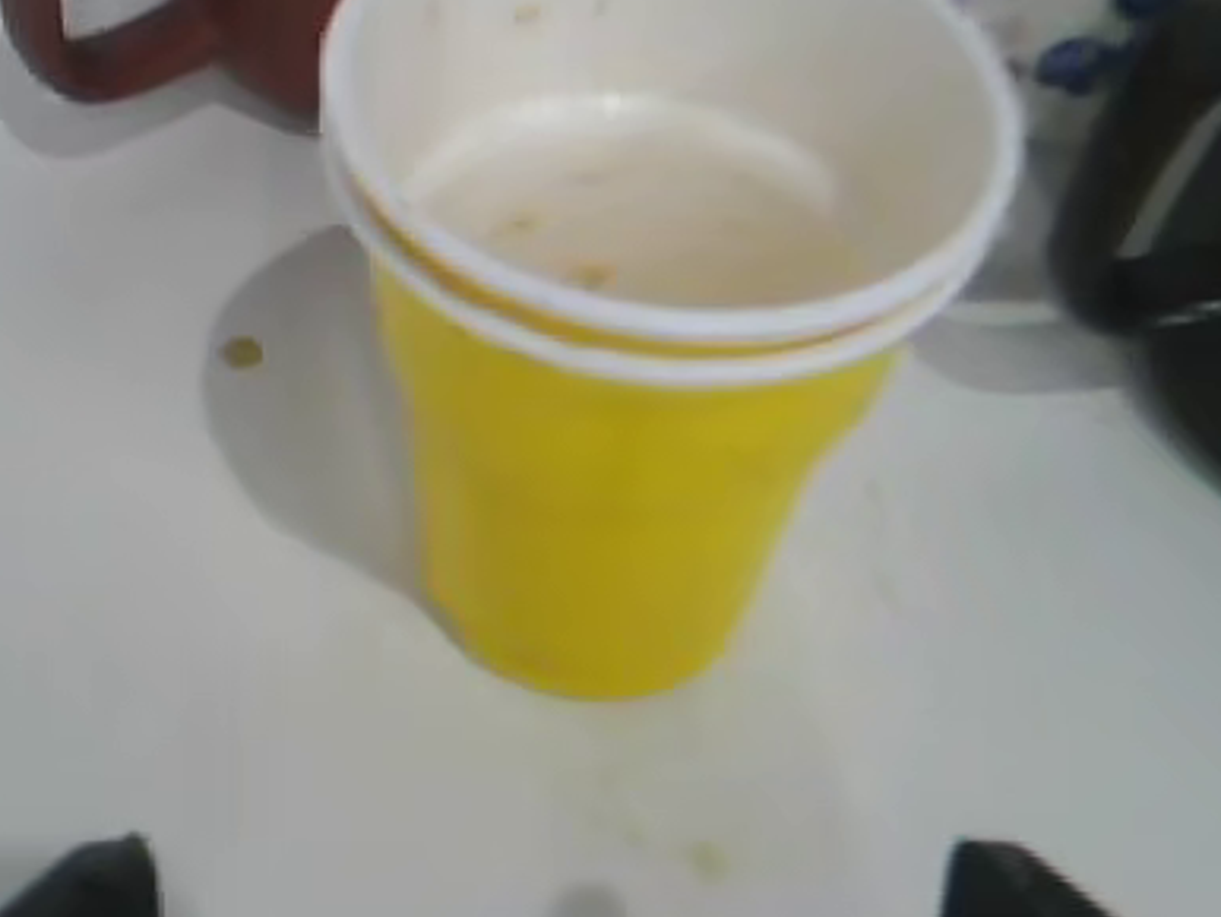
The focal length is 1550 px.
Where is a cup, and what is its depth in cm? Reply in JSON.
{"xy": [653, 11], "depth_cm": 18.6}
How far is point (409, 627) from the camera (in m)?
0.21
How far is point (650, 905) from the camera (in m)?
0.19
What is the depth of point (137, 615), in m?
0.21
